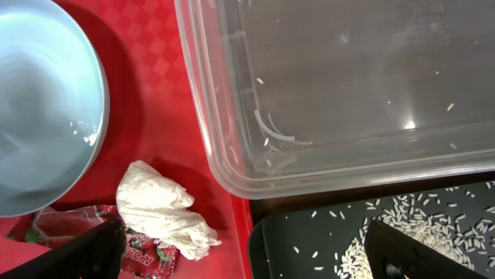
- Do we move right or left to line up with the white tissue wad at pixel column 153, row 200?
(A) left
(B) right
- A
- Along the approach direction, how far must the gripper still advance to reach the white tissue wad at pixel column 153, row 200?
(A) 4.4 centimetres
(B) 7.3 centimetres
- B
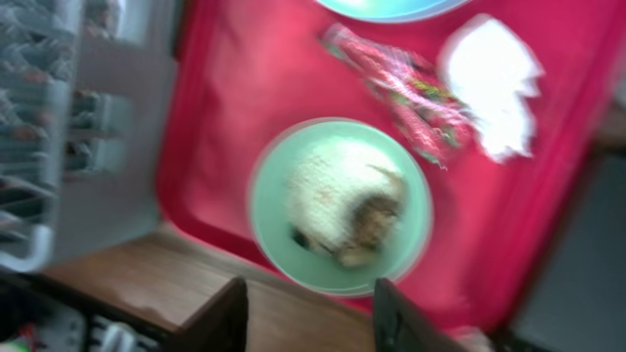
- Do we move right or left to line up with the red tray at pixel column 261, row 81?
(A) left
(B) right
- A
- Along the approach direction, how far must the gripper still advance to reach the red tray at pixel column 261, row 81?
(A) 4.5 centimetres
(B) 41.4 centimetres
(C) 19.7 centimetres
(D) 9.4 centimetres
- C
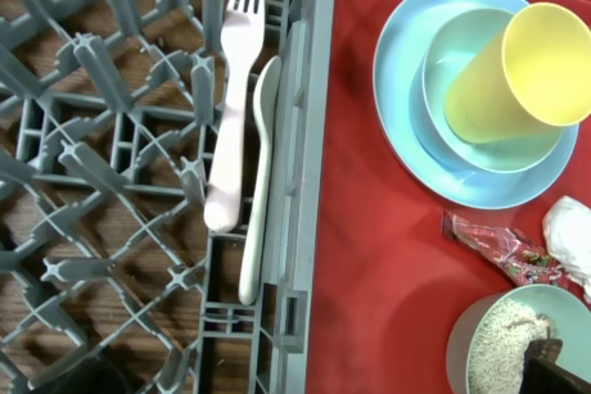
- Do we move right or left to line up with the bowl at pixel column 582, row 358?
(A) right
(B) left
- A
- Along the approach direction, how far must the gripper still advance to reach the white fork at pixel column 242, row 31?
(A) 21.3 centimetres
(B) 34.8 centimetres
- A
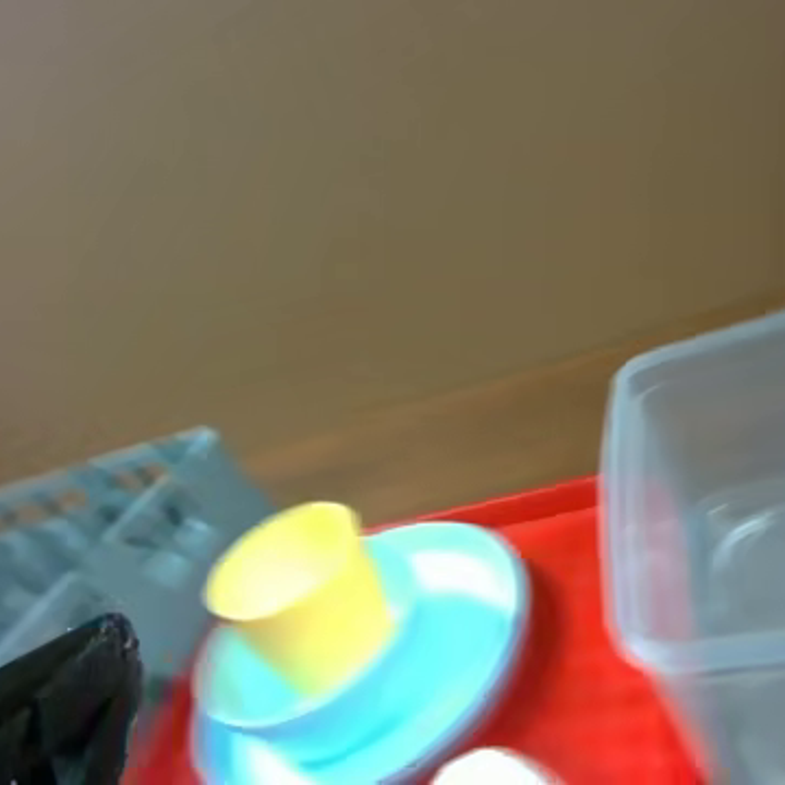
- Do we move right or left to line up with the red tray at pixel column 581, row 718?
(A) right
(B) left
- A
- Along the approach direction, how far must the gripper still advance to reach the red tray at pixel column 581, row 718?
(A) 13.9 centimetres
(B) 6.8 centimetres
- A
